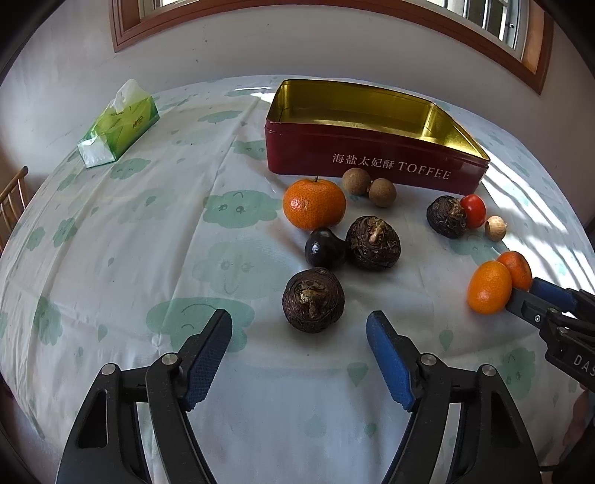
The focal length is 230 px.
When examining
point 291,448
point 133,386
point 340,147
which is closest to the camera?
point 133,386

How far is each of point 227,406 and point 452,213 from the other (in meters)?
0.203

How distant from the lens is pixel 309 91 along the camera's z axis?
0.889 feet

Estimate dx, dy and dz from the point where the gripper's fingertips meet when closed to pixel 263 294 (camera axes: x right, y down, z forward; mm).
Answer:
(-21, -9, 6)

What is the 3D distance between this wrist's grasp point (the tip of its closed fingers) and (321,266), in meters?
0.030

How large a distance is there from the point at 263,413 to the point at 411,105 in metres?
0.403

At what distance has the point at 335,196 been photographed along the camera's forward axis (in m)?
0.143

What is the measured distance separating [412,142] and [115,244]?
27.3 centimetres

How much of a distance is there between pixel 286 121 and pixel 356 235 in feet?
0.695

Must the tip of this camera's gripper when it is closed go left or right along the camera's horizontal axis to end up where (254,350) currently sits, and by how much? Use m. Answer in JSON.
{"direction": "left", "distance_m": 0.025}

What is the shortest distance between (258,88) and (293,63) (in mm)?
249

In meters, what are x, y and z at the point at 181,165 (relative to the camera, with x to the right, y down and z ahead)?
(-0.129, -0.094, 0.214)

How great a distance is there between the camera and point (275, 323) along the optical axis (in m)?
0.126

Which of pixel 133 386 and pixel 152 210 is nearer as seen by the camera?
pixel 133 386

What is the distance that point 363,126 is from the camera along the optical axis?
0.885ft

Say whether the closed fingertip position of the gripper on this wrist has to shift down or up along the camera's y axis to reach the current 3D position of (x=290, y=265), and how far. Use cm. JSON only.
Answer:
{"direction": "up", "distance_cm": 2.6}

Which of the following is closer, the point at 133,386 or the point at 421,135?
the point at 133,386

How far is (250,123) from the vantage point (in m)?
0.268

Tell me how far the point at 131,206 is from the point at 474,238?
0.332m

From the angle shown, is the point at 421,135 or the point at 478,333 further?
the point at 421,135

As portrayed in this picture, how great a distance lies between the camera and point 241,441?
8.7 cm

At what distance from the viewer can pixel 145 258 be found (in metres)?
0.148

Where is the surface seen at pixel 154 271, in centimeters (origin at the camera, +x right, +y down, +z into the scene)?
(-10.4, 1.4, 14.2)

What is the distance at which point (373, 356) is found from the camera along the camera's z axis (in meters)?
0.114

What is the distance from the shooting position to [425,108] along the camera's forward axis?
0.266 m

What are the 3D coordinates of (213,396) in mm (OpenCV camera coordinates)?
(-46, 79, 100)

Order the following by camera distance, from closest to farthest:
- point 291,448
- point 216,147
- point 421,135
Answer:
point 291,448 < point 216,147 < point 421,135
